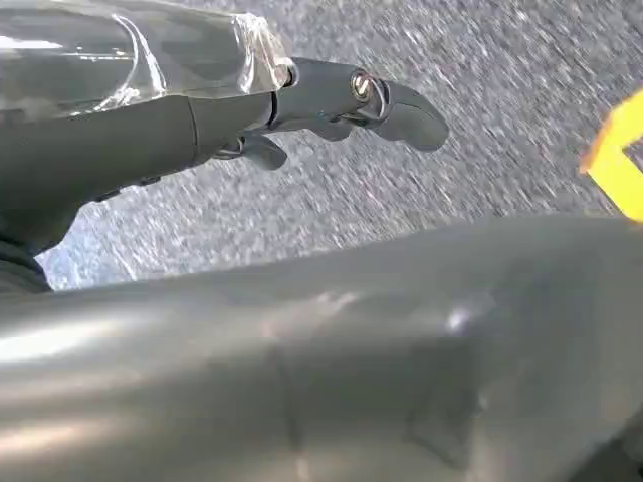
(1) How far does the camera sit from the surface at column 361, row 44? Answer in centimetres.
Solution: Roughly 59.5 centimetres.
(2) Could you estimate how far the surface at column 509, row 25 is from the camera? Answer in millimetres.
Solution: 505 millimetres.
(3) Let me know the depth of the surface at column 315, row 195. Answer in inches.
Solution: 25.5 inches from the camera.
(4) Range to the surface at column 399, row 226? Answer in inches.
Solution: Estimated at 23.2 inches.
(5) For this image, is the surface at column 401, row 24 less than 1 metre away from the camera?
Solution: yes
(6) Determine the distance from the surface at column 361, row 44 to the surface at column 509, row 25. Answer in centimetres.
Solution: It's about 19.4 centimetres.
